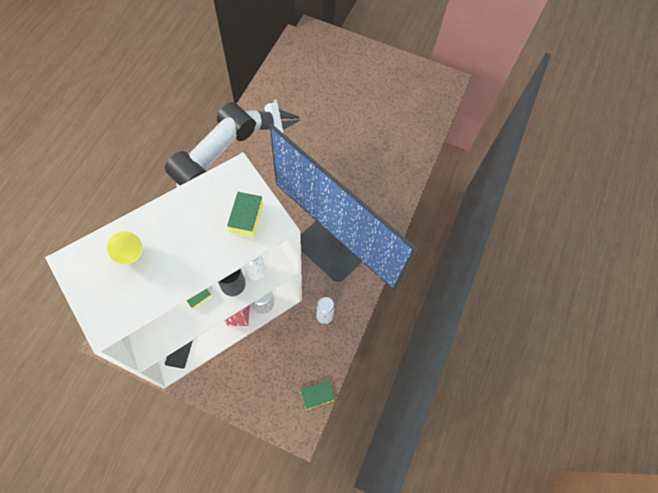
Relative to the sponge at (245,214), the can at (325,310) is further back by 0.4 metres.
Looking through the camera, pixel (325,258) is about 1.7 metres away.
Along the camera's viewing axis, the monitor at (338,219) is 1.5 metres out.
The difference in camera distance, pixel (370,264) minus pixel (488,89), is -0.8 metres.
